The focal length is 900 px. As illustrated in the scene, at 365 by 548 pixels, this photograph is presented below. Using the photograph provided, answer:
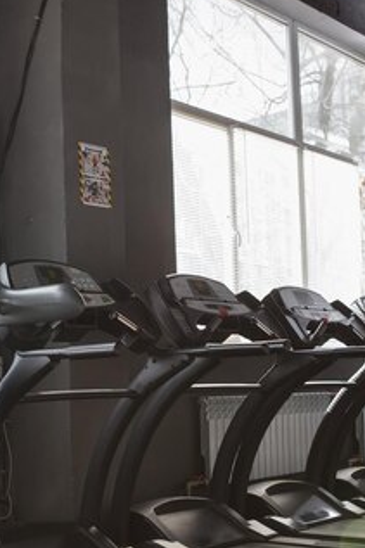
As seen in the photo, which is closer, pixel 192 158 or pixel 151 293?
pixel 151 293

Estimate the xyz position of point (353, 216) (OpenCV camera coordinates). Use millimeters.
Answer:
(1333, -435, 7186)

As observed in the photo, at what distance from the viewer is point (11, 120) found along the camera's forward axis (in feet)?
15.1

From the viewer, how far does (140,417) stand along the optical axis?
3.86 metres

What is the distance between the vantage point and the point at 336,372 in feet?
20.9

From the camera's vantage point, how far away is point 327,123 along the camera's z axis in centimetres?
710

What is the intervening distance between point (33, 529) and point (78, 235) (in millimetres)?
1568

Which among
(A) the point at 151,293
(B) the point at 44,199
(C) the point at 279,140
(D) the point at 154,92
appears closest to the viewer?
(A) the point at 151,293

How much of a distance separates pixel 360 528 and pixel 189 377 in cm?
129

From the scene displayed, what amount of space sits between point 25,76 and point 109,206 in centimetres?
76

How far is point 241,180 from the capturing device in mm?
6056

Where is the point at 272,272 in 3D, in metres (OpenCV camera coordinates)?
(0.61, -0.01, 6.23)

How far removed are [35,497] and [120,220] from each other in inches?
57.9

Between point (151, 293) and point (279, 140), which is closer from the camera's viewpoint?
point (151, 293)

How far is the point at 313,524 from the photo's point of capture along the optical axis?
170 inches

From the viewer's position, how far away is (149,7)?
17.7ft

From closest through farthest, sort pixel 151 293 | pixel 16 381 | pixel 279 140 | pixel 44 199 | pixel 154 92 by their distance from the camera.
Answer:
1. pixel 16 381
2. pixel 151 293
3. pixel 44 199
4. pixel 154 92
5. pixel 279 140

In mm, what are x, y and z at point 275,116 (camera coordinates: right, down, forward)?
(653, -1097, 6534)

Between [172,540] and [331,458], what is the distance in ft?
4.89

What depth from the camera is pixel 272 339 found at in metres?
4.05

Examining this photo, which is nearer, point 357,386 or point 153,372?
point 153,372

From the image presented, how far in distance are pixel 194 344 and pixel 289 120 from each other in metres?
3.37

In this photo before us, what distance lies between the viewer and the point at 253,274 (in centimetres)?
606
